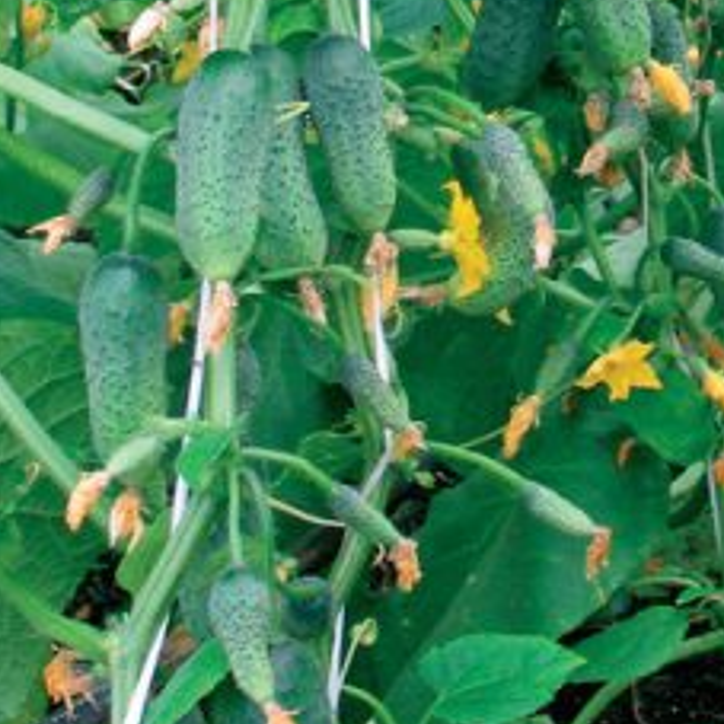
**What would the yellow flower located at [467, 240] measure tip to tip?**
about 0.05 metres

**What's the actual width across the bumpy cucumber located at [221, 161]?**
about 0.03 metres

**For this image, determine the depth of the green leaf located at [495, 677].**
about 1.48 metres

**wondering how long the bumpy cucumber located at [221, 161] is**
about 0.09 metres

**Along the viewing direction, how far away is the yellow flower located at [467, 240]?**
about 1.60 metres

